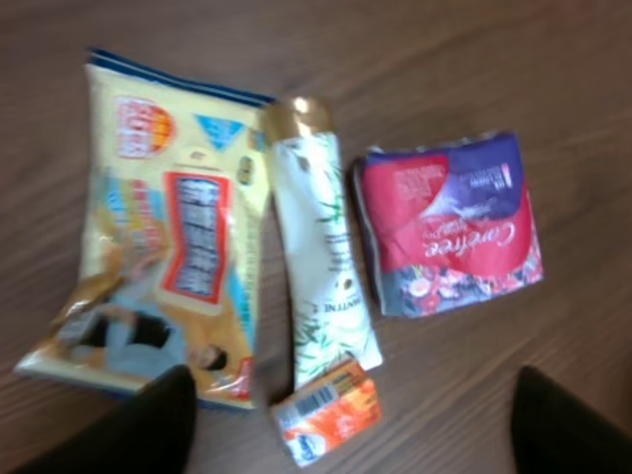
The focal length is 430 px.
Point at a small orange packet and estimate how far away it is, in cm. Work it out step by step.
Location: (332, 408)
Edge pixels: (284, 439), (374, 383)
Size in the image = sqrt((374 - 284)**2 + (439 - 383)**2) = 106 px
Physical size ~ 7.3 cm
Depth = focal length * physical size / size in the image = 430 * 7.3 / 106 = 29.6 cm
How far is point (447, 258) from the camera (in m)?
0.31
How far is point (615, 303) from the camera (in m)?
0.43
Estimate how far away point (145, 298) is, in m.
0.27
